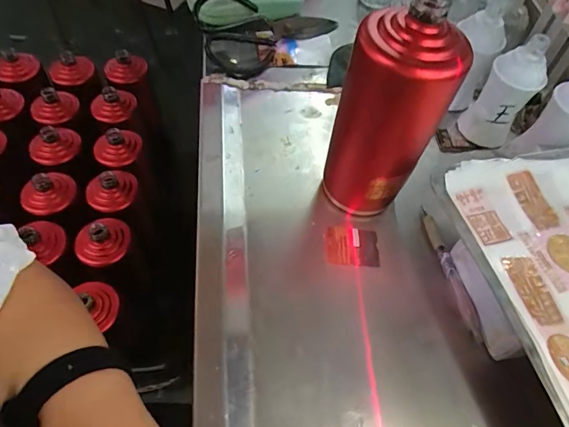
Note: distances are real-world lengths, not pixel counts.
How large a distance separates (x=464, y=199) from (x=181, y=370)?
0.69m

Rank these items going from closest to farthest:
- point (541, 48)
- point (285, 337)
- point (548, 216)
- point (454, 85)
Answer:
point (454, 85), point (285, 337), point (548, 216), point (541, 48)

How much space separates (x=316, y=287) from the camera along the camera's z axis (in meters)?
0.36

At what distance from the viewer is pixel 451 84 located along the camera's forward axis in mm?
293

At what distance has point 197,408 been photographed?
0.29m

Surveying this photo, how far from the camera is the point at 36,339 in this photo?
28.1 centimetres

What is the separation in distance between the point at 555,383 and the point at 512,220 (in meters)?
0.14

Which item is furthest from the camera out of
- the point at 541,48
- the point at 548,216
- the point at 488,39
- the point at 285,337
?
the point at 488,39

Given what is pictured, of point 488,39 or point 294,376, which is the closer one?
point 294,376

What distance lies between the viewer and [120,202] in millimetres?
646

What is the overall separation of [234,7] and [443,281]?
39.8 centimetres

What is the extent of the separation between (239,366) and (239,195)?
16.6 cm

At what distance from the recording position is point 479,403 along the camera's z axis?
1.040ft

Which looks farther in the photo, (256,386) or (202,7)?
(202,7)

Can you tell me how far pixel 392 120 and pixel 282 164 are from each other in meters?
0.14

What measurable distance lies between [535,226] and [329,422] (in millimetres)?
243

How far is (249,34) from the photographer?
52.9 cm

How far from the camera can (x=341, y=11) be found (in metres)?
0.65

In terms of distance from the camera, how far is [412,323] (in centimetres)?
35.4

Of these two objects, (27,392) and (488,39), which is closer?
(27,392)

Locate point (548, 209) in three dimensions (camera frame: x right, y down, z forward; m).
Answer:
(0.239, -0.004, 0.373)

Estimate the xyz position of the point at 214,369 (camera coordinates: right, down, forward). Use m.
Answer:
(-0.053, 0.117, 0.309)

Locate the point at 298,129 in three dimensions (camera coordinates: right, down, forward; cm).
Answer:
(1.6, -9.3, 47.3)
